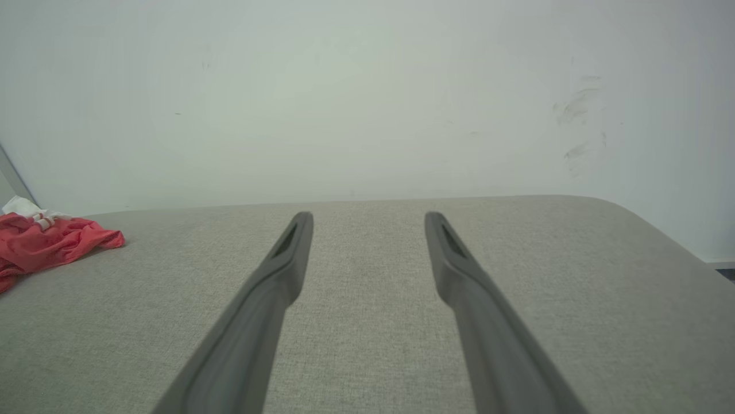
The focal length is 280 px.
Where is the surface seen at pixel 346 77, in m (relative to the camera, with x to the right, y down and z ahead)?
(-0.040, -0.254, 0.562)

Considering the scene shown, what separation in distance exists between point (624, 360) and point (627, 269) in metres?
0.13

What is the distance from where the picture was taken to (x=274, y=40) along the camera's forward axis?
0.55 meters

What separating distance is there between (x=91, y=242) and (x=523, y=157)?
77.6 centimetres

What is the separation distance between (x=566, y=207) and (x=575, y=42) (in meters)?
0.31

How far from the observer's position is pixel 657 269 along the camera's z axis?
0.29 metres

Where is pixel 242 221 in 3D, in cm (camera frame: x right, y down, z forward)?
(-20.2, 2.7, 45.5)

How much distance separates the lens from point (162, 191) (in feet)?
2.40

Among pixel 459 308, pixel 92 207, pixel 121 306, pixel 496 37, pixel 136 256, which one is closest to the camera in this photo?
pixel 459 308

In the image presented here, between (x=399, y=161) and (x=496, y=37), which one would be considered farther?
(x=399, y=161)

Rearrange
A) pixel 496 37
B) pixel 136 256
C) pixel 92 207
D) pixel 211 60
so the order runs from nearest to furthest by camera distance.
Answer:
pixel 136 256 < pixel 496 37 < pixel 211 60 < pixel 92 207

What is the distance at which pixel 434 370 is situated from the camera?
216 mm

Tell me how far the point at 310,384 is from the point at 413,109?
512mm

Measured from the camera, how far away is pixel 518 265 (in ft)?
1.01

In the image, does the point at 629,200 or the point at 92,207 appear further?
the point at 92,207

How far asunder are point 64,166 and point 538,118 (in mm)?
1195

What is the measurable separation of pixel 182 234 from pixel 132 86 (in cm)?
44.3

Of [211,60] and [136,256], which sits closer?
[136,256]

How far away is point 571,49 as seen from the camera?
497 mm

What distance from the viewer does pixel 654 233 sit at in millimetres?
353

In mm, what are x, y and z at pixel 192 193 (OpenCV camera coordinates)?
(-452, -28, 723)

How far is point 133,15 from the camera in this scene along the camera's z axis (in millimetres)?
552

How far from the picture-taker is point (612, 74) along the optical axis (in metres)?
0.51
